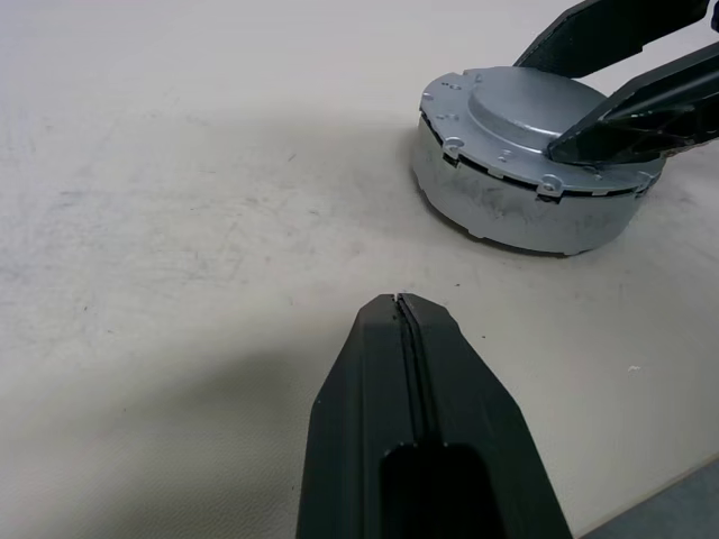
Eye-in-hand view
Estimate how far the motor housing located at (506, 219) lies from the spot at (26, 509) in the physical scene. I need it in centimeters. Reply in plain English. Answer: ~15.3 centimetres
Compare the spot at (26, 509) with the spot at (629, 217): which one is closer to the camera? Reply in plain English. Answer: The spot at (26, 509) is nearer the lens.
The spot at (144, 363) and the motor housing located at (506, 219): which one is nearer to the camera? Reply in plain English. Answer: I'd say the spot at (144, 363).
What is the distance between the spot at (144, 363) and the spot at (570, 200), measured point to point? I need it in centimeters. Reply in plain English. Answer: 13.7 centimetres or so.
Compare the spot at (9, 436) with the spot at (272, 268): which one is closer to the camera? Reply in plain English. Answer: Looks like the spot at (9, 436).
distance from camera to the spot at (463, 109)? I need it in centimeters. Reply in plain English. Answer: About 16.7 centimetres from the camera.
